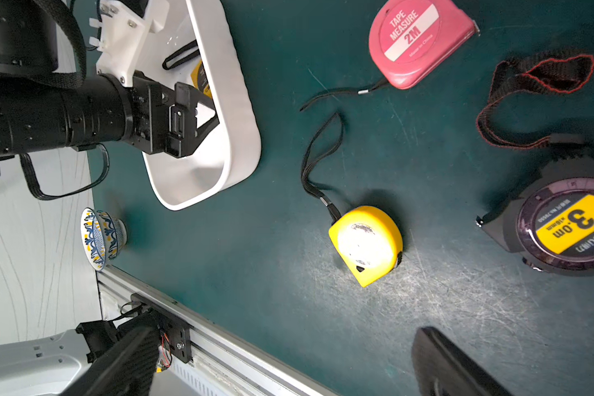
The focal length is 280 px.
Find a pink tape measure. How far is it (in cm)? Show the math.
Position in the image: (421, 28)
Endpoints: (388, 0), (440, 62)
Size in the image = √((440 − 388)² + (62 − 0)²) = 81 px
True size ≈ 6.0 cm
Depth = focal length × true size / size in the image = 280 × 6.0 / 81 = 20.7 cm
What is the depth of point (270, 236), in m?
0.34
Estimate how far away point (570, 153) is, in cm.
15.7
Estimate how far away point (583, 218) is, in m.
0.15
